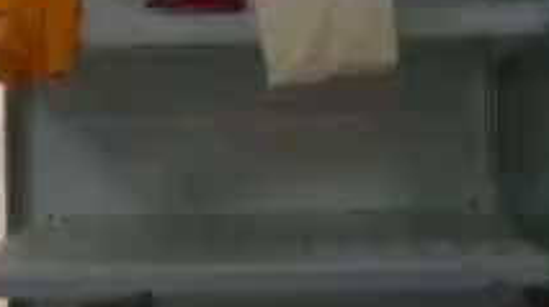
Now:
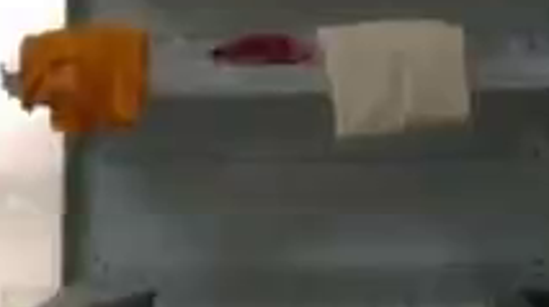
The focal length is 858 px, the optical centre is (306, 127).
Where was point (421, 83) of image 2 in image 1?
[349, 34]
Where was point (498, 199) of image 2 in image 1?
[434, 144]
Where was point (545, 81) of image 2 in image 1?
[471, 29]
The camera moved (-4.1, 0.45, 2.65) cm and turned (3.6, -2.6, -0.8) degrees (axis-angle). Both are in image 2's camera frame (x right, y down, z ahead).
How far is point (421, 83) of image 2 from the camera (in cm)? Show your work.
Match in image 1: (349, 34)
Lens distortion: small
Without the rotation = (349, 34) rotated by (-3.6, 2.6, 0.8) degrees = (389, 89)
Disparity in x = 389 - 421 = -32 px
Pixels from centre = 389 - 306 = 83 px
Depth = (focal length × move right - pixels from centre × move ahead) / disparity = (858 × (-4.1) - 83 × 2.65) / (-32) = (-3517.8 - 219.95) / (-32) = -3737.75 / (-32) = 116.8 cm
